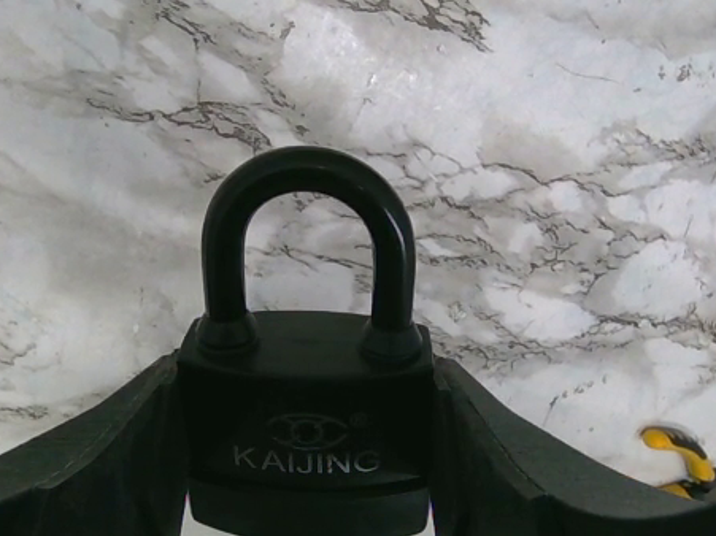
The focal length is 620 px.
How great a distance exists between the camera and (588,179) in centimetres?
28.8

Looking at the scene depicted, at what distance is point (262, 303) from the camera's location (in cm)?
25.5

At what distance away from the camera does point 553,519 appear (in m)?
0.060

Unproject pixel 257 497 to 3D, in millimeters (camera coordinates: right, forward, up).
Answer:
(-22, 133, -50)

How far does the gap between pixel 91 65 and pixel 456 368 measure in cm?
14.9

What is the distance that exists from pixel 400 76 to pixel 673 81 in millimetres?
133

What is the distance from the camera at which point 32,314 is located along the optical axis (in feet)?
0.728

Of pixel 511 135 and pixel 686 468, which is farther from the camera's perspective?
pixel 686 468

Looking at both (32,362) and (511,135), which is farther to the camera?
(511,135)

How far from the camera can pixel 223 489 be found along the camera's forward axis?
0.438 ft

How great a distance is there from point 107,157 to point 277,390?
12.6 centimetres

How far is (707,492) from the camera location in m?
0.432

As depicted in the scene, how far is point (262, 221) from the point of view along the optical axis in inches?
9.43

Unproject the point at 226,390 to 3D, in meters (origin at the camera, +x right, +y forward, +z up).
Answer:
(-0.027, 0.125, -0.025)

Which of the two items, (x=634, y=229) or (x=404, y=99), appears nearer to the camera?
(x=404, y=99)

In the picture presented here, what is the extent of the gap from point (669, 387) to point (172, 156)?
0.324 m

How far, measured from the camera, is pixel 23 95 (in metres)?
0.192

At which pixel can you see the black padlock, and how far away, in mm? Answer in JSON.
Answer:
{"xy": [307, 428], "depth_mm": 126}
